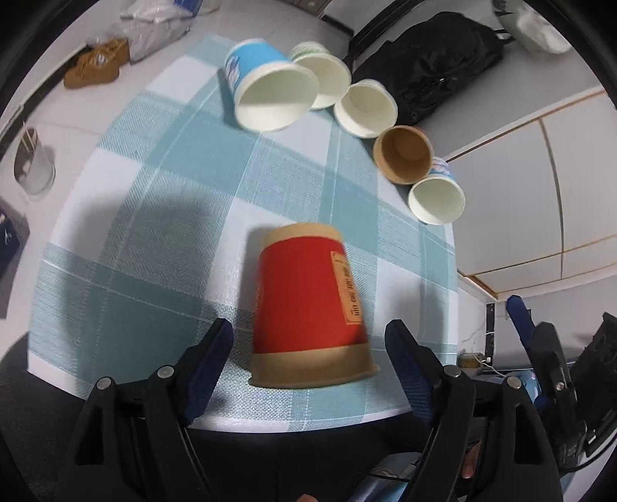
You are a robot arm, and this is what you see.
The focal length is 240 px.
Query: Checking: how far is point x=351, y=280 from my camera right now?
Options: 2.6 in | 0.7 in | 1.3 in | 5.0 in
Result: 5.0 in
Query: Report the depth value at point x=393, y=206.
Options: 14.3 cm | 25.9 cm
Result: 25.9 cm
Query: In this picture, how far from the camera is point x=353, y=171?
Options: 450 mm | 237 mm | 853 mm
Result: 237 mm
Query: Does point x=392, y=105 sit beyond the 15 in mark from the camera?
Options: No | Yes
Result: No
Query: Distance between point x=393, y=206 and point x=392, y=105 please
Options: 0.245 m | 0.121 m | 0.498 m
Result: 0.121 m
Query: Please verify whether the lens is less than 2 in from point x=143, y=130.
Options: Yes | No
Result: No
